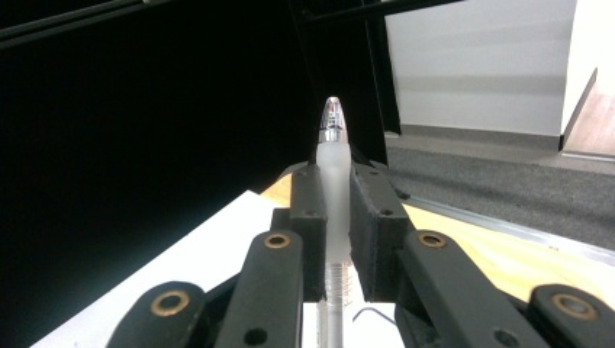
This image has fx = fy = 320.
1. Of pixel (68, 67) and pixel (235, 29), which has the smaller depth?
Pixel (68, 67) and pixel (235, 29) differ in depth, and the closer of them is pixel (68, 67).
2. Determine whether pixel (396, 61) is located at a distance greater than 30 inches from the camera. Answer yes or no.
Yes
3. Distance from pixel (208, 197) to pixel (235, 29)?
The direct distance between pixel (235, 29) and pixel (208, 197) works out to 22.1 inches.
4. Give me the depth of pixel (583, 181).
The camera sees pixel (583, 181) at a depth of 46.7 inches.
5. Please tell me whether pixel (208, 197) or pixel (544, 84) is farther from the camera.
In this photo, of pixel (208, 197) and pixel (544, 84), the more distant one is pixel (544, 84).
